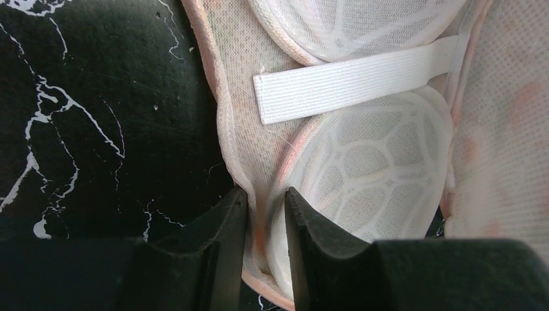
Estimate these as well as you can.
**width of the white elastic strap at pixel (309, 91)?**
approx. 2.4 cm

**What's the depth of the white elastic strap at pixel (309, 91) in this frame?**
approx. 13.7 cm

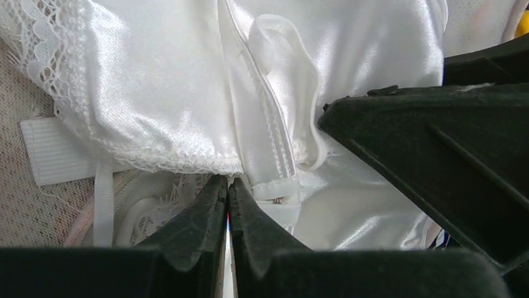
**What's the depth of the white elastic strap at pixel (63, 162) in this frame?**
approx. 12.7 cm

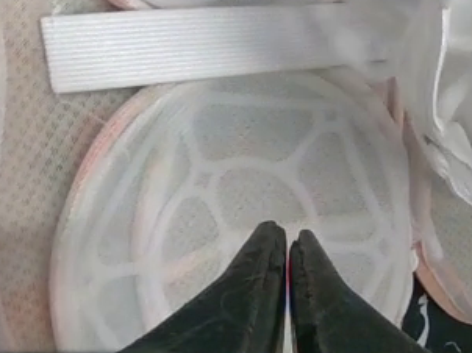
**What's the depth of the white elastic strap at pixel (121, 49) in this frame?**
approx. 20.5 cm

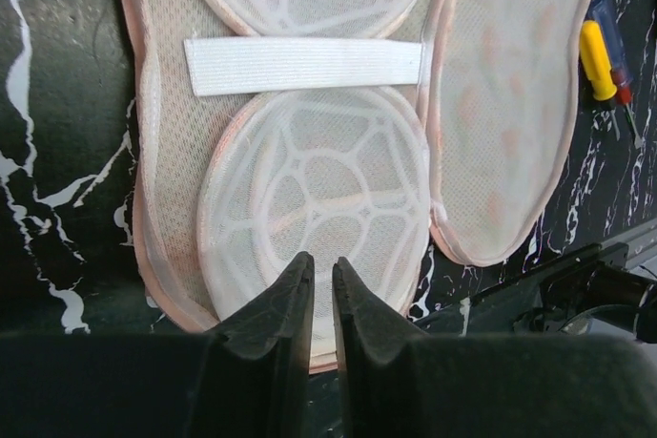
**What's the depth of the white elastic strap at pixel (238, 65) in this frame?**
approx. 17.2 cm

